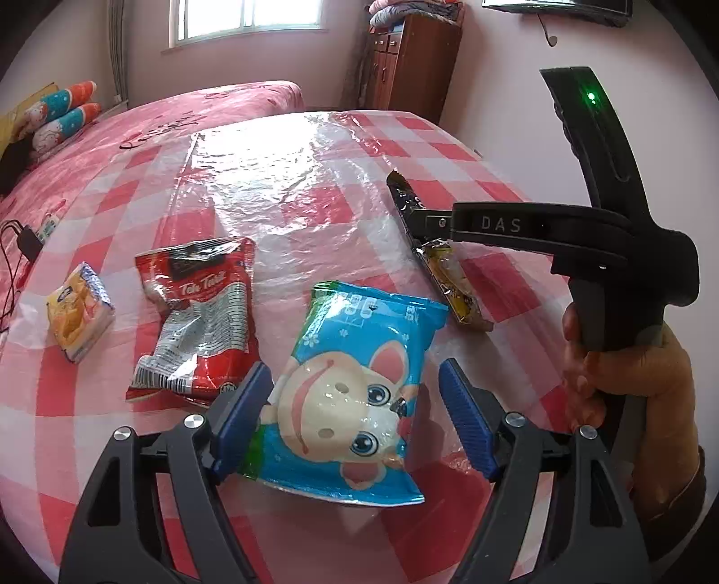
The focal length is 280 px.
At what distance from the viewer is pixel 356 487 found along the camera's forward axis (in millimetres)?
76

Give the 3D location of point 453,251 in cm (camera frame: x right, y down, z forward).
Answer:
(6.8, -3.0, 18.4)

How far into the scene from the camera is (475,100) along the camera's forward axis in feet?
3.009

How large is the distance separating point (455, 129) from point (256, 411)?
1439mm

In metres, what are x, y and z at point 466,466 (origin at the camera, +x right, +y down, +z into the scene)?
(0.053, 0.083, 0.106)

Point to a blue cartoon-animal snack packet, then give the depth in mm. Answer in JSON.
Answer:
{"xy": [354, 395], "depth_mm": 96}

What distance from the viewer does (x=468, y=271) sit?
0.188m

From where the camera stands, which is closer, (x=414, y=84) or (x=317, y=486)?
(x=317, y=486)

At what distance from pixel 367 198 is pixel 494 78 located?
3.526 feet

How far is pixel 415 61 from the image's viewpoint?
1005 mm

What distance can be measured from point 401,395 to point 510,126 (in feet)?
3.453

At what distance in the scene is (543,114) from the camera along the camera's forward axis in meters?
0.565

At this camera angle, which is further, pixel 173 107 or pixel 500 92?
pixel 173 107

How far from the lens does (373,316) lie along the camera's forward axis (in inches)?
4.69

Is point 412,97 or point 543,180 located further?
point 412,97

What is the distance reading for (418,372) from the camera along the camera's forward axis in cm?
10.6

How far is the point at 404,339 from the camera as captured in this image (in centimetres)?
11.3

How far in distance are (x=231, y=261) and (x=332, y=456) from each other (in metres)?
0.113
